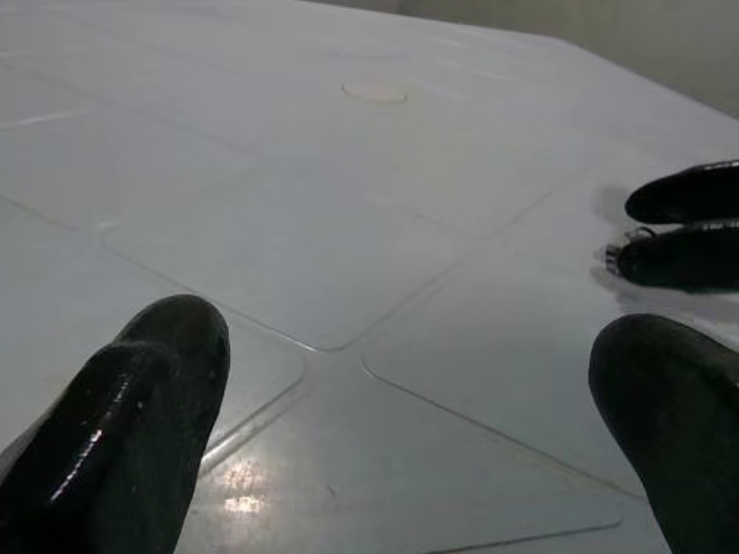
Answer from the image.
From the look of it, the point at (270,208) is 10.6 inches from the camera.
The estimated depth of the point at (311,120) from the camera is 15.0 inches.
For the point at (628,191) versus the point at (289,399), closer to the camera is the point at (289,399).
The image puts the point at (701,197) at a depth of 11.0 inches.
